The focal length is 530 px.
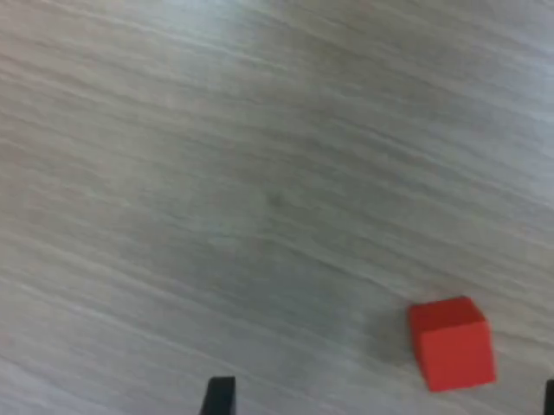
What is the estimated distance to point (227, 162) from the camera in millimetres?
216

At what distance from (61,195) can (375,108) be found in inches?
5.27

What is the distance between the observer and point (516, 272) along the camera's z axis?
219mm

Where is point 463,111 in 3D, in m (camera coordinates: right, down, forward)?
(0.073, -0.038, 0.208)

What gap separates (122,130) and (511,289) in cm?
17.2

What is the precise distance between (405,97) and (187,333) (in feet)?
0.442

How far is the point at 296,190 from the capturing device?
0.712ft

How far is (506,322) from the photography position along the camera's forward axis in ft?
0.732

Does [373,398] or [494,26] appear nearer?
[494,26]

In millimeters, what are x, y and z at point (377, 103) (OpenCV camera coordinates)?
(40, -42, 209)

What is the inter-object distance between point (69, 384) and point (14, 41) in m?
0.148

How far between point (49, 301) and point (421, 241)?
0.527 ft

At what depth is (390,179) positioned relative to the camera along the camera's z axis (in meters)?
0.214

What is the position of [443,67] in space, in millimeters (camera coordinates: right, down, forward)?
(64, -54, 205)

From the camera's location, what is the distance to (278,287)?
0.739 feet

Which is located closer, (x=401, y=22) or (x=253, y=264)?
(x=401, y=22)

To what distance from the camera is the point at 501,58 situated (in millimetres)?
203

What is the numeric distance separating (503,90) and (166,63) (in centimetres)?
13.1

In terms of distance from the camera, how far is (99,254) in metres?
0.227

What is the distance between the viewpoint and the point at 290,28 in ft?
0.673
